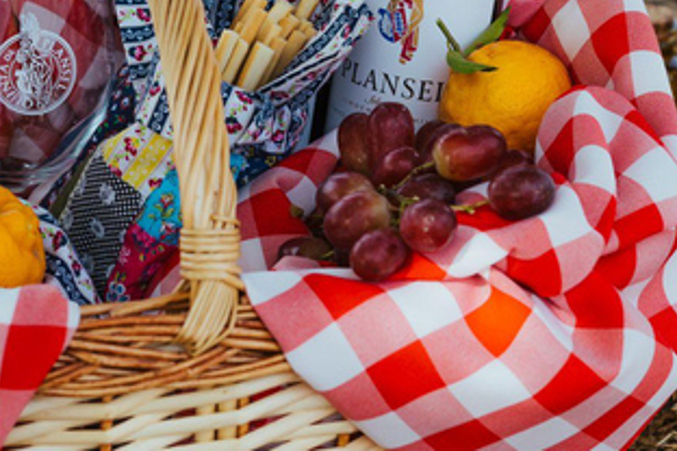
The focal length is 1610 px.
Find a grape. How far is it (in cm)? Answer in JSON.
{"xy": [521, 191], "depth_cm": 75.9}
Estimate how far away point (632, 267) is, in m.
0.793
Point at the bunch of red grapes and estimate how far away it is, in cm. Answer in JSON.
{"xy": [411, 189], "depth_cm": 77.9}
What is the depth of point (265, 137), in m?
0.850
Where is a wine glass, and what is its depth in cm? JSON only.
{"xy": [20, 44], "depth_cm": 80.8}
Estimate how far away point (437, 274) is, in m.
0.734
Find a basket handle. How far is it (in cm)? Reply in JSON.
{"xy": [185, 100], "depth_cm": 70.5}
